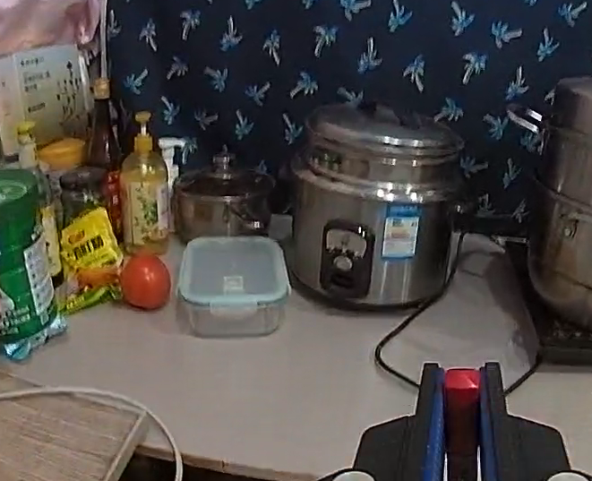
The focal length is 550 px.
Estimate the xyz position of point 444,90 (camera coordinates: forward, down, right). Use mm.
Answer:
(905, -261, 250)

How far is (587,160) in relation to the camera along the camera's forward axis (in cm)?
58.9

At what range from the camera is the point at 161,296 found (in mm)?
768

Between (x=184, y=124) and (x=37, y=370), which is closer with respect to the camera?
(x=37, y=370)

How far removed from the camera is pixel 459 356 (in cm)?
68.2

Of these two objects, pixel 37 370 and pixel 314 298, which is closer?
pixel 37 370

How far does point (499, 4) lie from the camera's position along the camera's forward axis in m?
0.824

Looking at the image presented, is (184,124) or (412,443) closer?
(412,443)

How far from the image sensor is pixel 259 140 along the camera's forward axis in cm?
105.2

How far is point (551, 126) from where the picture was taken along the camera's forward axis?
0.649m

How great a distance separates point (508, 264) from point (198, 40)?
713 millimetres

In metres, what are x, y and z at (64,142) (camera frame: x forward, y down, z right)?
(0.918, -0.165, -0.424)

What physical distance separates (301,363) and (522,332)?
0.321 m

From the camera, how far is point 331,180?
0.725m

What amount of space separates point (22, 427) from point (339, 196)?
0.480 m

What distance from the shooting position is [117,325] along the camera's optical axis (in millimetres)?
733

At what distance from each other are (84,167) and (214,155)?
289mm

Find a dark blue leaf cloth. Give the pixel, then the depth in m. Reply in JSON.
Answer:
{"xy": [460, 30], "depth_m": 0.856}
